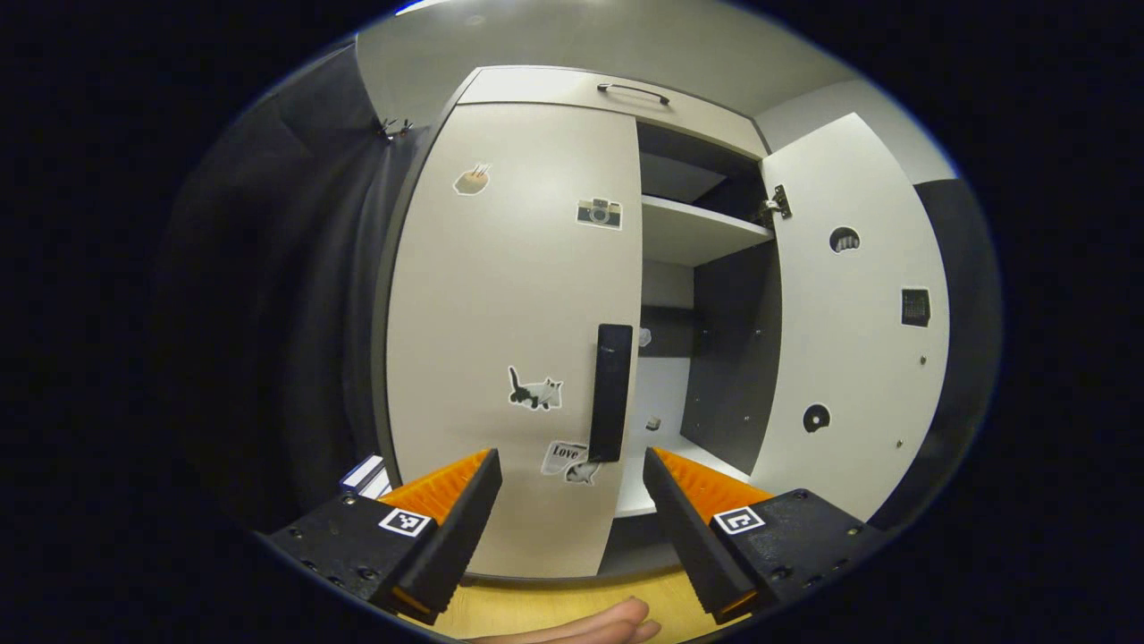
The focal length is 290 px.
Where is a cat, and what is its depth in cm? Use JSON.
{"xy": [538, 396], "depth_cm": 25.2}
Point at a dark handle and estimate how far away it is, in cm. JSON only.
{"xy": [613, 336], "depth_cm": 22.6}
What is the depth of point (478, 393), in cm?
24.4
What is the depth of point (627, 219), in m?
0.27
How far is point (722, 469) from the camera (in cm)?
38.3
